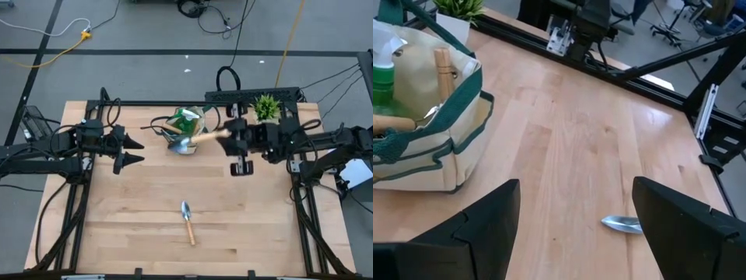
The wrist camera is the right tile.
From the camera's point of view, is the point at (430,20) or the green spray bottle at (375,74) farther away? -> the point at (430,20)
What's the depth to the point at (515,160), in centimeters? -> 39.1 cm
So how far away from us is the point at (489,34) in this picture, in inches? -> 26.0 in
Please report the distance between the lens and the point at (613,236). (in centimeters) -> 35.5 cm
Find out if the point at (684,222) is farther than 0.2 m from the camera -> no
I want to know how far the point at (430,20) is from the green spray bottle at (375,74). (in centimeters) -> 12.7 cm
